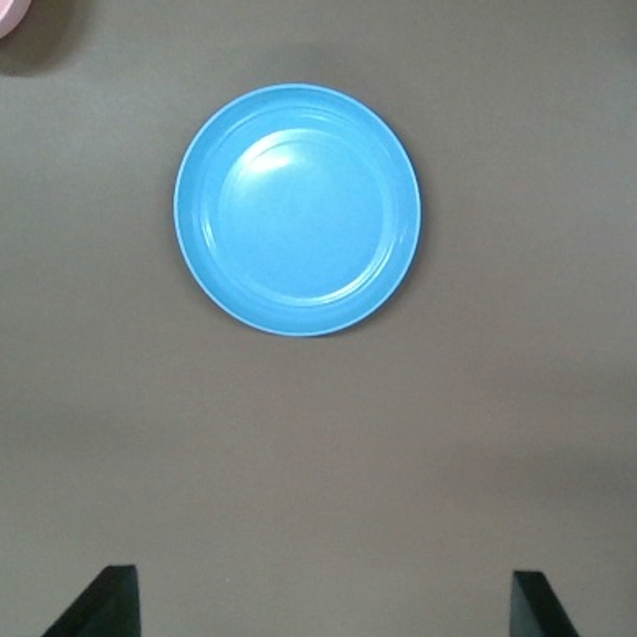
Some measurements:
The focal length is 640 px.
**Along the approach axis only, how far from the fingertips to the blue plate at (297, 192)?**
About 37.9 centimetres

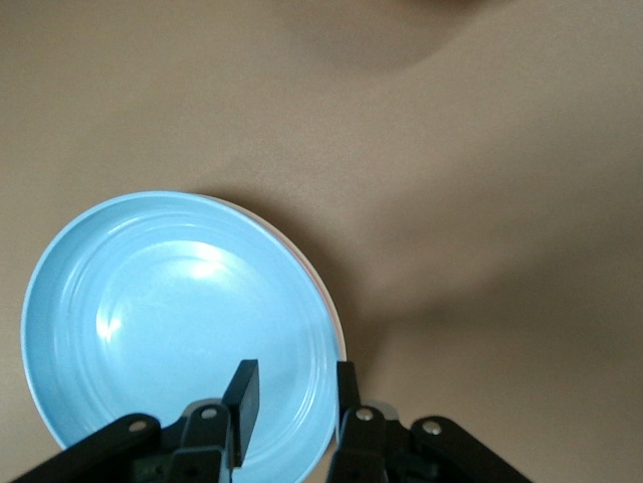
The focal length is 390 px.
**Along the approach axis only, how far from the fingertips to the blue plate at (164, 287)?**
About 8.6 centimetres

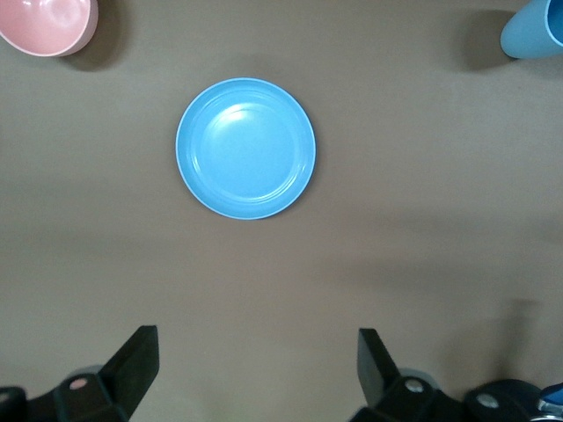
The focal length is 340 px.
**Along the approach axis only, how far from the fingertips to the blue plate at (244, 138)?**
About 35.0 centimetres

